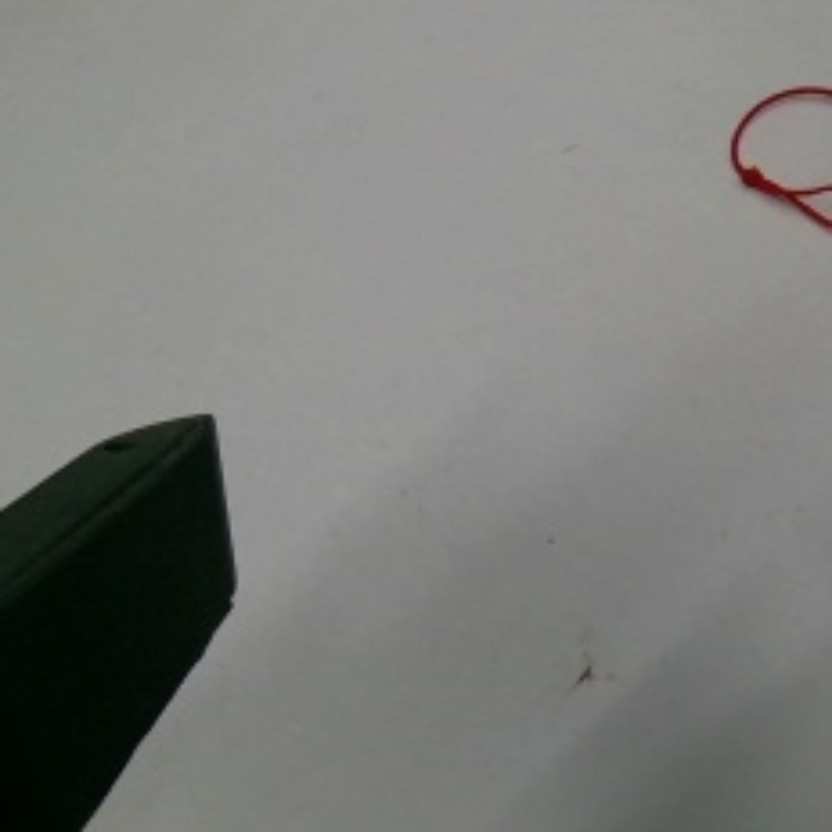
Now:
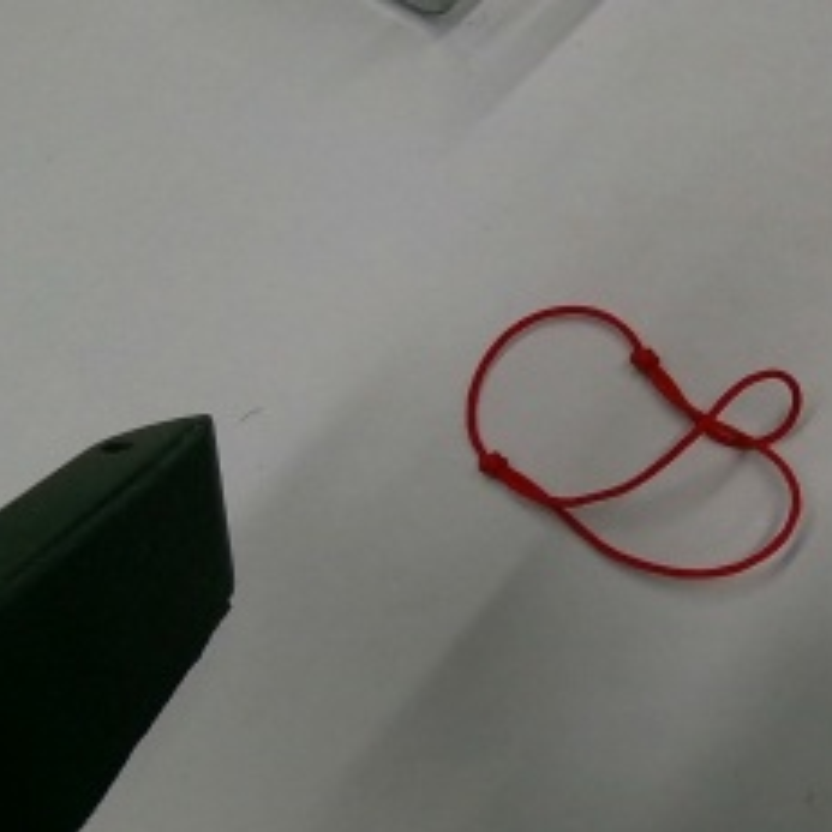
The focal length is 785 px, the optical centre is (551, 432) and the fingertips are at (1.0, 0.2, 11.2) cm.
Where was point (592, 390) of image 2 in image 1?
[823, 140]
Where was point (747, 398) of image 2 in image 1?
out of view
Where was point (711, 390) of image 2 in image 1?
out of view
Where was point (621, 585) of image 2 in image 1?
out of view
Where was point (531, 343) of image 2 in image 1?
[778, 114]
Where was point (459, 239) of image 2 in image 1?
[724, 49]
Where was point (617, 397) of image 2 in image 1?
out of view
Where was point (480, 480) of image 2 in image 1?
[740, 188]
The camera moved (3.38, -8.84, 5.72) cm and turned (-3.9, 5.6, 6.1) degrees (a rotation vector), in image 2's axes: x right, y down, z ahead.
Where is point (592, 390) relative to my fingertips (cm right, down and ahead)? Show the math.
In image 1: (823, 140)
Lens distortion: small
Corrected for the turn = (823, 140) rotated by (3.9, -5.6, -6.1) degrees = (711, 63)
Shift in y = 63 - 390 = -327 px
Pixels from centre = 63 - 432 = -369 px
Depth = (focal length * move down - pixels from centre * move ahead) / shift = (785 * (-8.84) - (-369) * 5.72) / (-327) = (-6939.4 - (-2110.68)) / (-327) = -4828.72 / (-327) = 14.8 cm
Right of the camera = (x - centre x) * depth / focal length = (592 - 551) * 14.8 / 785 = 0.8 cm
Down from the camera = (y - centre y) * depth / focal length = (390 - 432) * 14.8 / 785 = -0.8 cm
Offset = (right, down, depth) - fingertips = (0.8, -0.8, 14.8) - (1.0, 0.2, 11.2) = (-0.2, -1.0, 3.6) cm
Between the fingers? no
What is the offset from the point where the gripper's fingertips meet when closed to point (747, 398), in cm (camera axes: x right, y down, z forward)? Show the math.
In image 1: out of view, so can't triangulate
Estimated depth ~ 13.9 cm
Right of the camera = (x - centre x) * depth / focal length = (747 - 551) * 13.9 / 785 = 3.5 cm
Down from the camera = (y - centre y) * depth / focal length = (398 - 432) * 13.9 / 785 = -0.6 cm
Offset = (right, down, depth) - fingertips = (3.5, -0.6, 13.9) - (1.0, 0.2, 11.2) = (2.5, -0.8, 2.7) cm
Between the fingers? no
